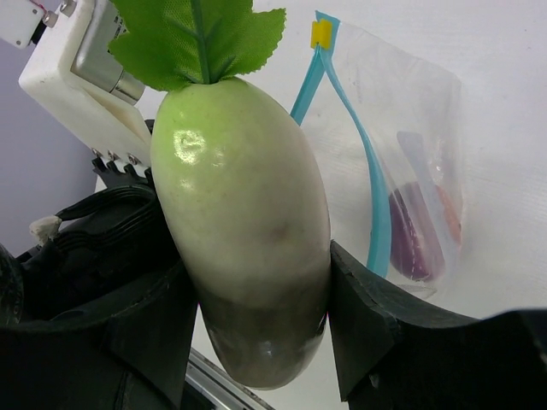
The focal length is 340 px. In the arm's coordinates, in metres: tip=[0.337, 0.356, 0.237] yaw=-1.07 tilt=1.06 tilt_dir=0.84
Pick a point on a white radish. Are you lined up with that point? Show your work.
White radish: pixel (239, 213)
Spot straight below the gripper: (384, 242)
Gap right in the picture ≈ 0.025 m (measured parallel to the ground, though from here the point appears left of the landing spot)
Gap up in the picture ≈ 0.012 m
Picture right, in the arm's axes = (cos(yaw), sin(yaw)) = (cos(-1.07), sin(-1.07)) = (0.480, -0.877)
Picture up, in the arm's axes = (-sin(yaw), cos(yaw)) = (0.877, 0.480)
Move = gap right × picture right + gap up × picture up = 0.025 × (0.480, -0.877) + 0.012 × (0.877, 0.480) = (0.023, -0.016) m
Target = tip + move = (0.337, 0.356) + (0.023, -0.016) = (0.360, 0.340) m
Length of the move = √(0.023² + (-0.016)²) = 0.028 m
Lined up (within 0.02 m)? 0.028 ≥ 0.02, so no
